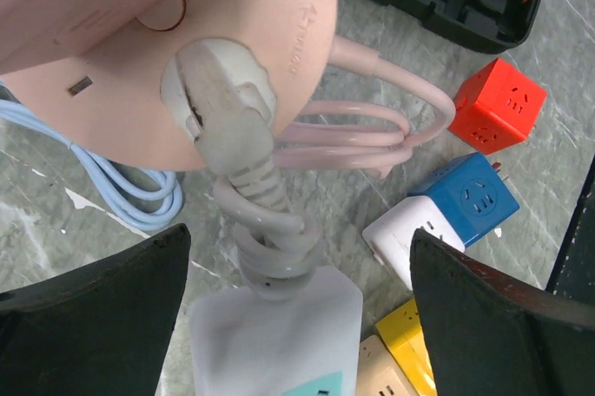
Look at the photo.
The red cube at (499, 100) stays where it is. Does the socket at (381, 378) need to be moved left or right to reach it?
right
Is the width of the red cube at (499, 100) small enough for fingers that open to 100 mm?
yes
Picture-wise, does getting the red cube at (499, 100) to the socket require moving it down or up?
down
